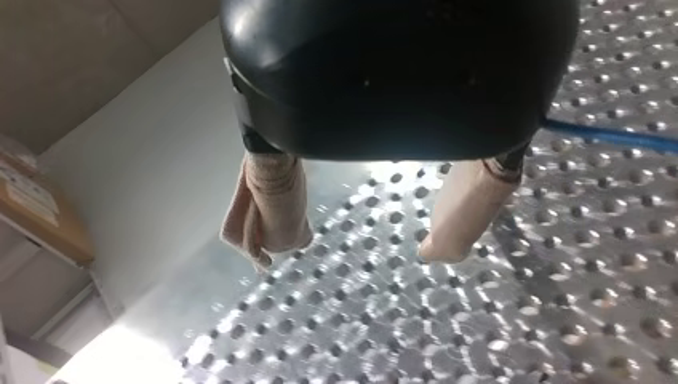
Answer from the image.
Looking through the camera, the point at (434, 312) is about 21.6cm away.
Relative to the camera, the point at (542, 173) sits at a depth of 23.9cm.
The z-distance from the camera to the point at (534, 229) is 22.2cm.
Depth-wise, of the point at (215, 36) and the point at (307, 175), the nearer is the point at (307, 175).
Comparing the point at (181, 212) with the point at (143, 112), the object at greater depth is the point at (143, 112).
